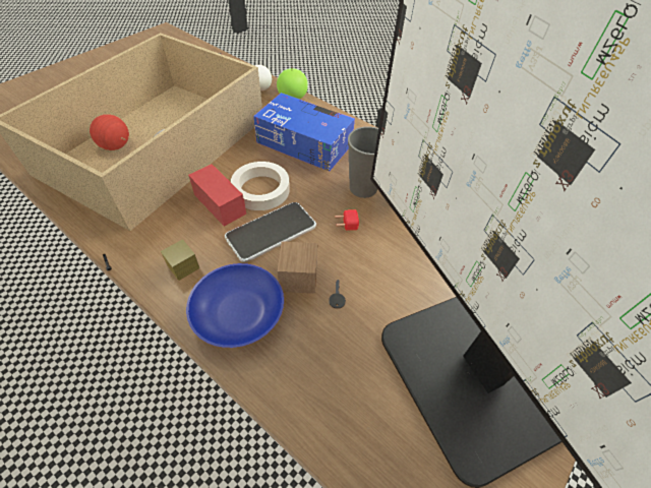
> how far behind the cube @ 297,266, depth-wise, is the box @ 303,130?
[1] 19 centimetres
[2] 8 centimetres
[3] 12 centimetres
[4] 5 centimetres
1
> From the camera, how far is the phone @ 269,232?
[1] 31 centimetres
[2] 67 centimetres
2
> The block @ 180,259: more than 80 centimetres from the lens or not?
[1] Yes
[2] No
2
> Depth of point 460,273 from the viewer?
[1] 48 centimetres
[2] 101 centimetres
1
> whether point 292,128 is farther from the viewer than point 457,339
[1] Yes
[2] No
1
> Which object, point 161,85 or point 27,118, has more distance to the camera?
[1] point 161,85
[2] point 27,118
1
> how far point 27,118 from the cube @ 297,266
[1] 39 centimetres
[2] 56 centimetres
2
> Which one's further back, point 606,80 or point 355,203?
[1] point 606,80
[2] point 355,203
2
